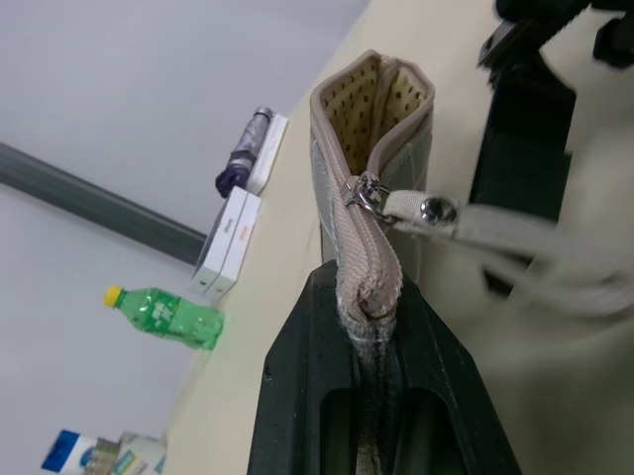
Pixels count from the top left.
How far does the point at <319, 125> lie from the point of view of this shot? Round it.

Its depth is about 13 cm.

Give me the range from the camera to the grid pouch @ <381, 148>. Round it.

That's 12 cm.

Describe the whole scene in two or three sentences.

A dark gripper is pinching a pale fabric pouch that has a strap attached by a metal ring. The view is tilted, with a light-coloured tabletop beneath the pouch and a pale wall crossed by a grey strip behind it. Along the far side of the table are a green plastic bottle with a yellow cap, white boxes and a few other small items.

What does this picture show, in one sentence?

It shows a black gripper holding a light fabric pouch with a strap over a pale table, with a green bottle, some boxes and other items in the background.

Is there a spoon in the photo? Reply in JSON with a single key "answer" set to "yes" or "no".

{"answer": "no"}

